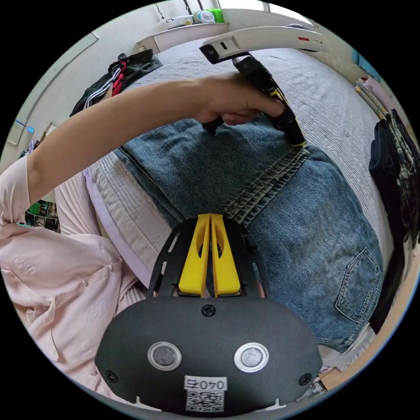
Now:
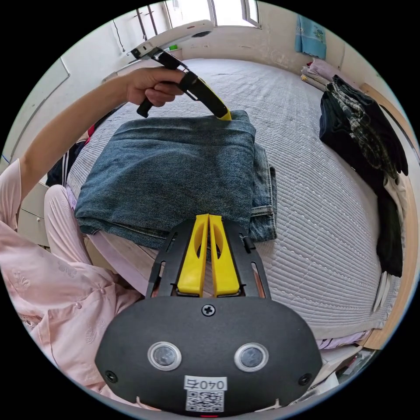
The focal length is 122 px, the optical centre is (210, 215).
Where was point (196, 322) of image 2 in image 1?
on the gripper
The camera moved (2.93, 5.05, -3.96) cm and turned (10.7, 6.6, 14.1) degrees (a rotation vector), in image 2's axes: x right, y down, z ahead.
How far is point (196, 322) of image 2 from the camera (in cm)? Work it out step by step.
In image 1: it moves with the camera, so can't triangulate
Depth by eye ≈ 3.9 cm
